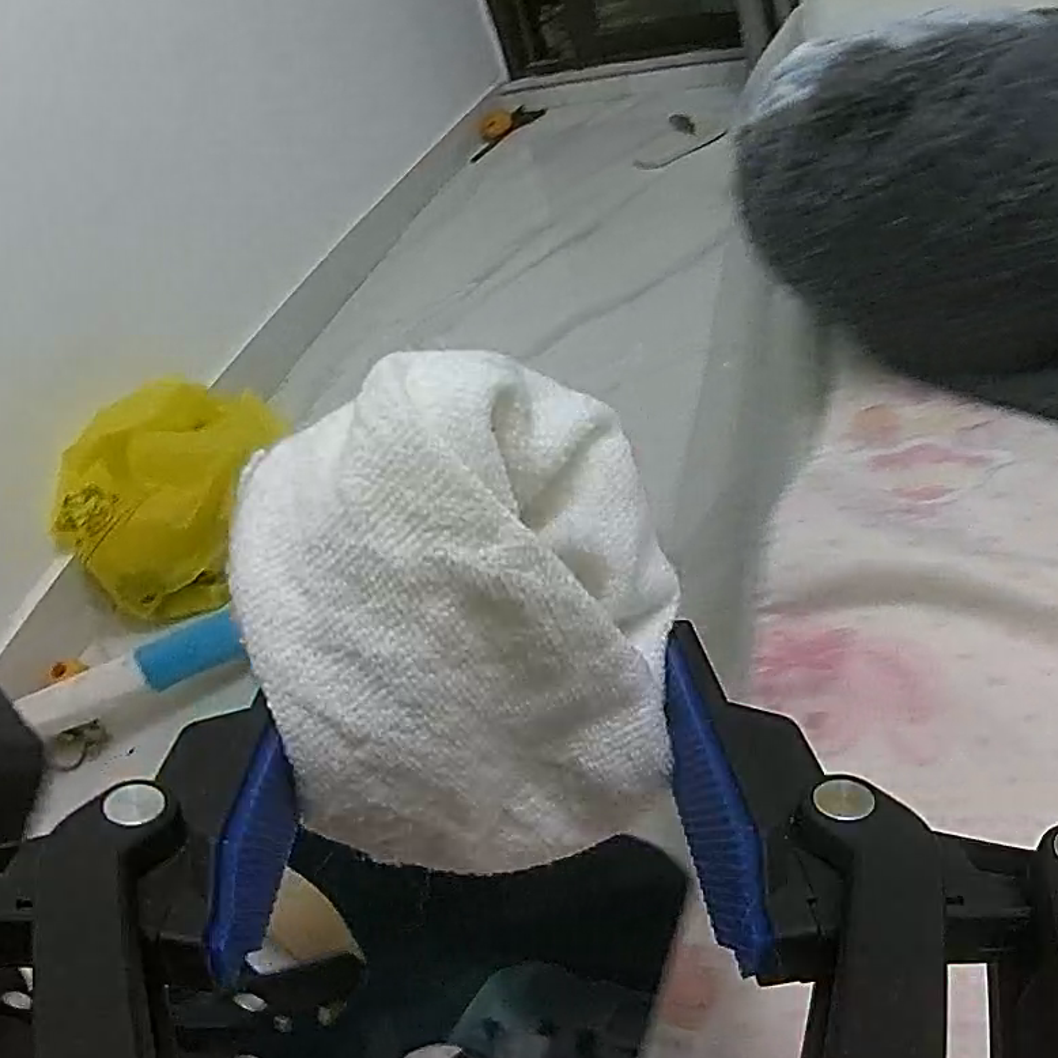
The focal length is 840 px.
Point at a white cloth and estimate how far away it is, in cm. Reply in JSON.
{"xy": [456, 590], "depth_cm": 9.7}
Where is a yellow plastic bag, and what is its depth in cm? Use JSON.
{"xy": [152, 468], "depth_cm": 93.9}
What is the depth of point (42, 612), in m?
0.91
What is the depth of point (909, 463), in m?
0.23
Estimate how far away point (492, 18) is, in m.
2.17
